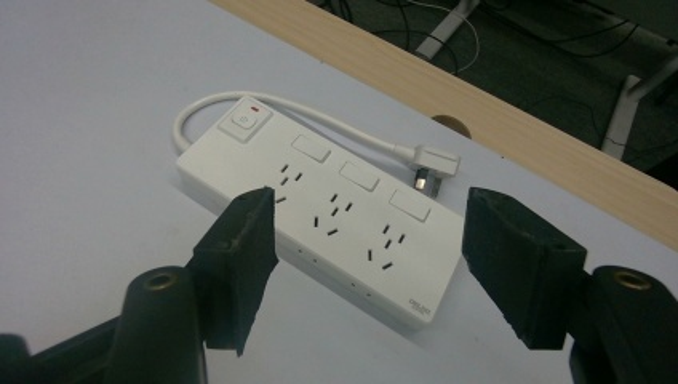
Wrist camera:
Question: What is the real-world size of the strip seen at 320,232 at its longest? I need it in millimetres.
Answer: 210 millimetres.

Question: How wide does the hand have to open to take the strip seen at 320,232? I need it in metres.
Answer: Roughly 0.095 metres.

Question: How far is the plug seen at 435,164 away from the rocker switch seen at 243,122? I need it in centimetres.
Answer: Just about 15.5 centimetres.

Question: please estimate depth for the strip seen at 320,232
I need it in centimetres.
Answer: Somewhere near 24.2 centimetres.

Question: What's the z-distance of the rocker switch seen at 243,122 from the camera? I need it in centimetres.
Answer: Looks like 27.6 centimetres.

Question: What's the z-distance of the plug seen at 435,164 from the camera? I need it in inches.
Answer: It's roughly 10.6 inches from the lens.

